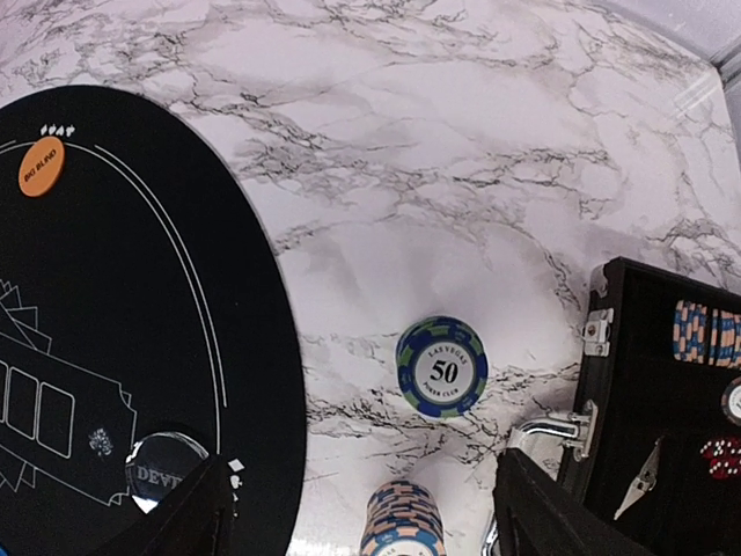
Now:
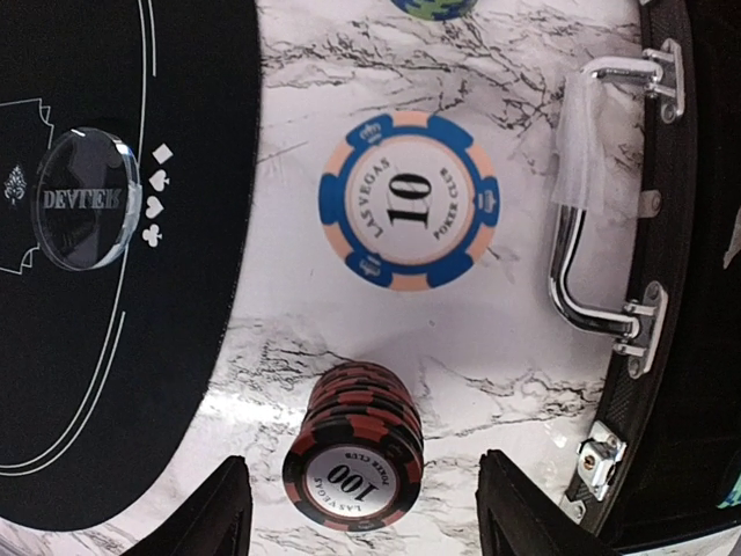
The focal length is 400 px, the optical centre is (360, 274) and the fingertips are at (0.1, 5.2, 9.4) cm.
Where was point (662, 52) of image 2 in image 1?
[583, 415]
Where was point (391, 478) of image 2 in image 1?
out of view
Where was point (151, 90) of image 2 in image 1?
[223, 416]
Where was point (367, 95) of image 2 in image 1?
[378, 445]
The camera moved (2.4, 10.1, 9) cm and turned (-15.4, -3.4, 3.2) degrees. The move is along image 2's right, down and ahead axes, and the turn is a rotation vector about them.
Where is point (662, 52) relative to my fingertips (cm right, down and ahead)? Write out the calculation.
Match in image 1: (583, 415)
Lens distortion: too large to triangulate
Depth: about 10.3 cm
Right of the camera: about 11.3 cm
Down from the camera: about -8.3 cm
Offset = (right, down, depth) - fingertips = (11.3, -8.3, 10.3) - (0.1, 5.2, 9.4) = (11.2, -13.5, 0.9) cm
Is that point where the fingertips would close? no
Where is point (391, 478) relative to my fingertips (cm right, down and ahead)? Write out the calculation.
Match in image 1: out of view, so can't triangulate
Depth: about 10.1 cm
Right of the camera: about 0.9 cm
Down from the camera: about 5.7 cm
Offset = (right, down, depth) - fingertips = (0.9, 5.7, 10.1) - (0.1, 5.2, 9.4) = (0.8, 0.5, 0.7) cm
Is that point where the fingertips would close? yes
